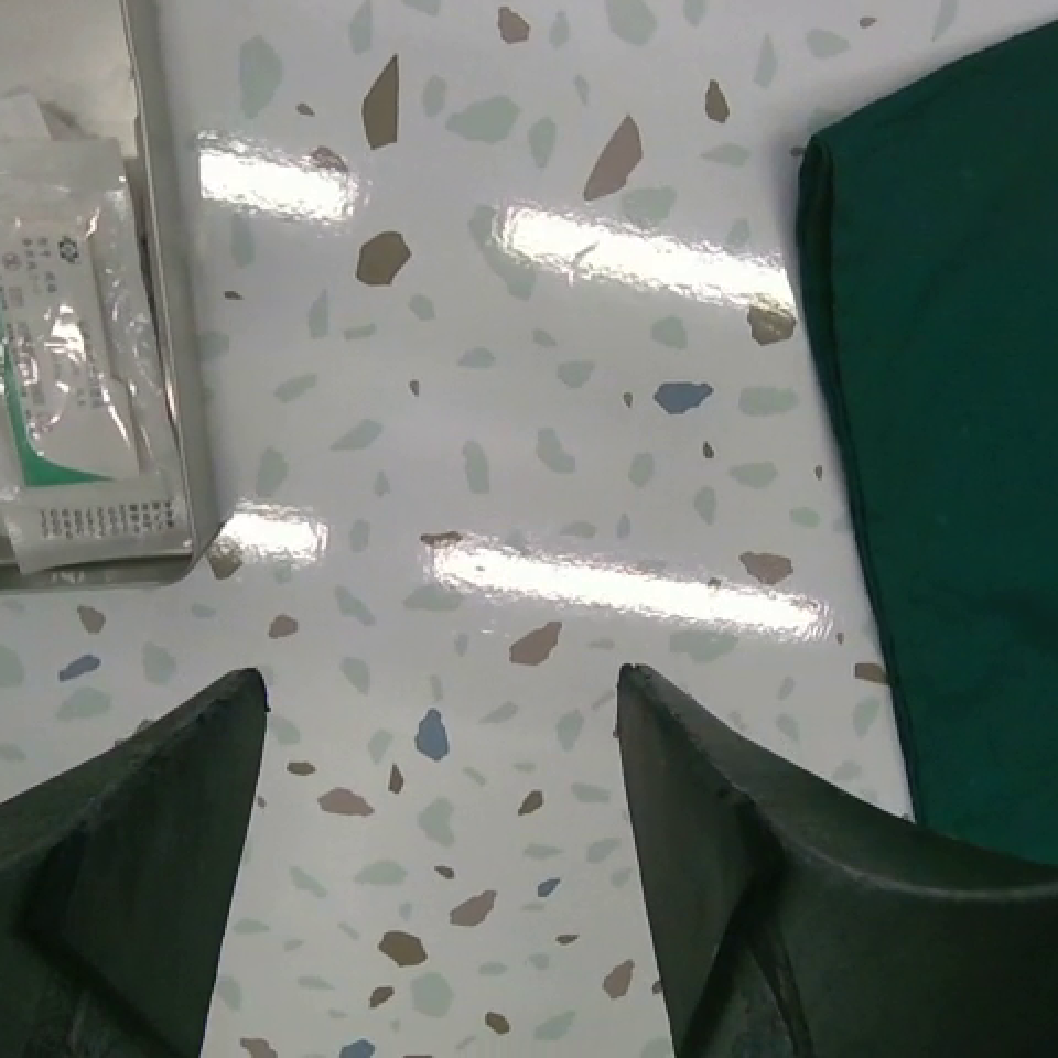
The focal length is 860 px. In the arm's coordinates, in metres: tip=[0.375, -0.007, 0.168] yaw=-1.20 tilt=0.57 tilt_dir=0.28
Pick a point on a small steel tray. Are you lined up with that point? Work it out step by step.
Small steel tray: at (58, 578)
Where the gripper would land: (433, 485)
Gap right in the image ≈ -0.125 m
Gap up in the image ≈ -0.029 m
Image right, in the arm's axes = (cos(yaw), sin(yaw)) = (cos(-1.20), sin(-1.20)) = (0.362, -0.932)
Image up, in the arm's axes = (-sin(yaw), cos(yaw)) = (0.932, 0.362)
Move = gap right * image right + gap up * image up = -0.125 * (0.362, -0.932) + (-0.029) * (0.932, 0.362) = (-0.072, 0.106) m
Goal = tip + move = (0.375, -0.007) + (-0.072, 0.106) = (0.303, 0.099) m
Distance to move = sqrt((-0.072)^2 + 0.106^2) = 0.128 m
Lined up (within 0.02 m)? 0.128 >= 0.02, so no
